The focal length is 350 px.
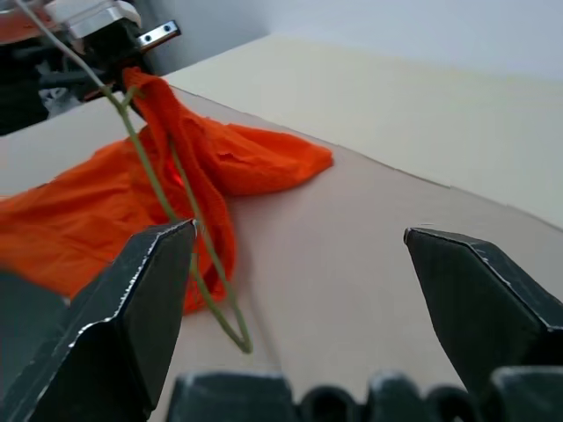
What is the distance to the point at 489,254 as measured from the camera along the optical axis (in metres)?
0.072

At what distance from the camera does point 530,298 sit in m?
0.061

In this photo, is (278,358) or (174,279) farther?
(278,358)

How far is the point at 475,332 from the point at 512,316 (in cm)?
1.1

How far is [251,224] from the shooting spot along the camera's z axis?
0.354 metres

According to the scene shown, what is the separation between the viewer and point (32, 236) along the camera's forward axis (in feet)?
1.267

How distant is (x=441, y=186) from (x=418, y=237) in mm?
276

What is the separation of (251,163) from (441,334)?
1.027 ft

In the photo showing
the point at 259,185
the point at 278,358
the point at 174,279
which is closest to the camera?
the point at 174,279

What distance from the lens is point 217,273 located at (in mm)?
295

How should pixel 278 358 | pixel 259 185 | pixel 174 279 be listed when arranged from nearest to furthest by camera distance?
pixel 174 279 → pixel 278 358 → pixel 259 185

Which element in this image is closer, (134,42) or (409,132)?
(134,42)

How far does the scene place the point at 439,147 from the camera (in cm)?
39.6

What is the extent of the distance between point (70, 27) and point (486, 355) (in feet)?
1.125

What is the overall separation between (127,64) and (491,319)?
0.339 m

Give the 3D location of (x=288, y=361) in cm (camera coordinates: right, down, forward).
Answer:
(0.7, 10.3, 23.3)

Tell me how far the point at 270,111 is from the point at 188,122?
0.243m

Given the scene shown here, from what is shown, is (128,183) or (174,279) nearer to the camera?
(174,279)

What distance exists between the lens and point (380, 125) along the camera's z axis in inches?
18.17

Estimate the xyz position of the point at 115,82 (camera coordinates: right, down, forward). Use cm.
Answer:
(-15.2, -12.0, 32.3)

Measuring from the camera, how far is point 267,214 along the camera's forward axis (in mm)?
363

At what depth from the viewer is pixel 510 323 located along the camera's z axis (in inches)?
2.44

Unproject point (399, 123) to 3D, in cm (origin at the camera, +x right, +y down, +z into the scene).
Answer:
(16.2, -11.5, 45.8)
